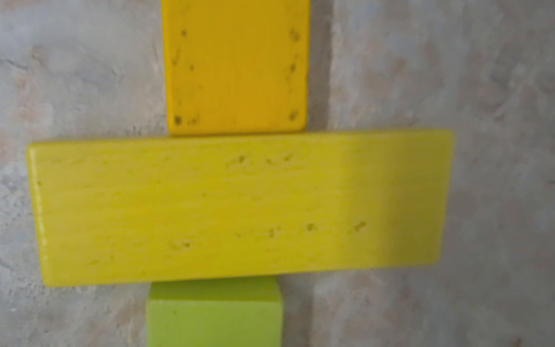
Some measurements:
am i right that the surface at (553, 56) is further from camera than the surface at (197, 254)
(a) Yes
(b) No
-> a
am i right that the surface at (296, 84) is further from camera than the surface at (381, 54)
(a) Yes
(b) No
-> b
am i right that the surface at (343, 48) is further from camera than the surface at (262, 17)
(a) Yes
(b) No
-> a
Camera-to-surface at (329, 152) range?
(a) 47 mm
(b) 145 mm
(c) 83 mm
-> c
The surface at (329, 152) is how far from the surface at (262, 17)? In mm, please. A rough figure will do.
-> 30 mm
